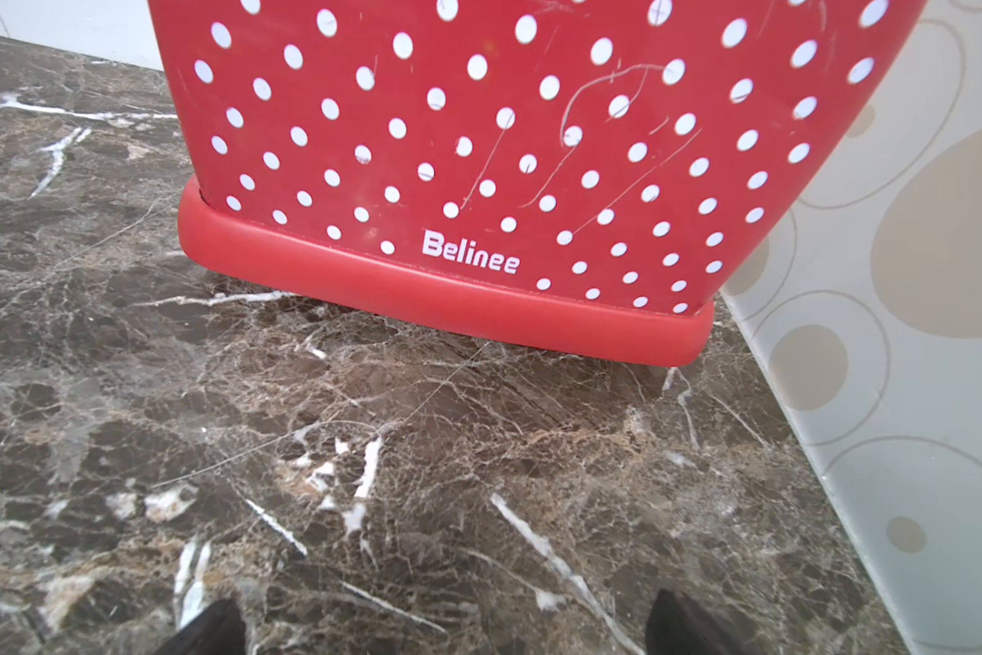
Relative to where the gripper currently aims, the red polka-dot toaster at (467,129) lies 5 mm right and 93 mm up.
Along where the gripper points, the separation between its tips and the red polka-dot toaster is 107 mm.
